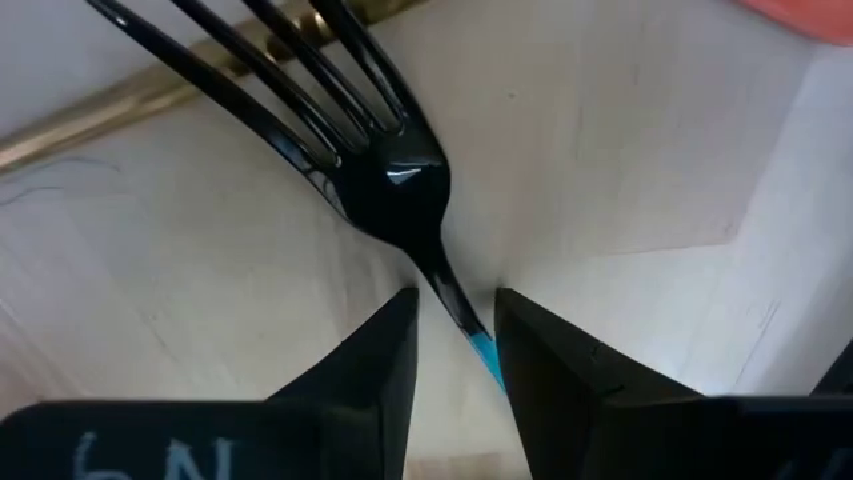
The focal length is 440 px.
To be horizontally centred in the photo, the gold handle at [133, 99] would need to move right.
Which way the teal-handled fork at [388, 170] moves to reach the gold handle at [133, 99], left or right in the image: left.
